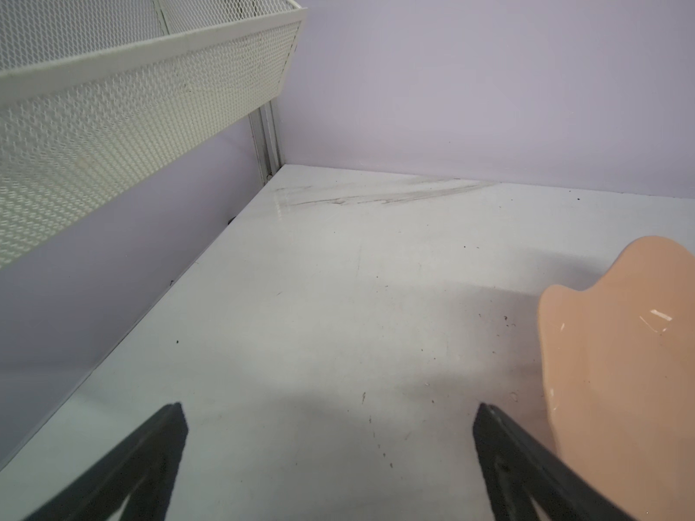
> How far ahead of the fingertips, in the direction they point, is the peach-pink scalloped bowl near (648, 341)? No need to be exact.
8 centimetres along the approach axis.
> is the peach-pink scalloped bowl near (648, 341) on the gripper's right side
Yes.
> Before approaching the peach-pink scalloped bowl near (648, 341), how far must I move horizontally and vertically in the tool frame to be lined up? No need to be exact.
It's 20 centimetres to the right and 4 centimetres down in the gripper's frame.
